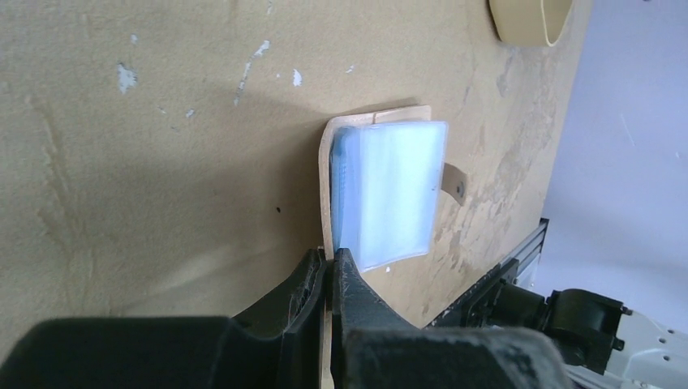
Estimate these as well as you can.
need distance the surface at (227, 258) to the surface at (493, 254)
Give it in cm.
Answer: around 42.8 centimetres
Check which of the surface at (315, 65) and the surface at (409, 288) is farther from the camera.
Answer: the surface at (409, 288)
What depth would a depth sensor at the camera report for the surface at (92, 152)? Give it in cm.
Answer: around 10.8 centimetres
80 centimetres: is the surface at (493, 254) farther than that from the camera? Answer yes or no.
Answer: no
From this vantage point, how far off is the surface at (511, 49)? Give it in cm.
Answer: around 34.9 centimetres
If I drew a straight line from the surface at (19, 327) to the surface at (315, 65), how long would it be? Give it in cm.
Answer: around 14.5 centimetres
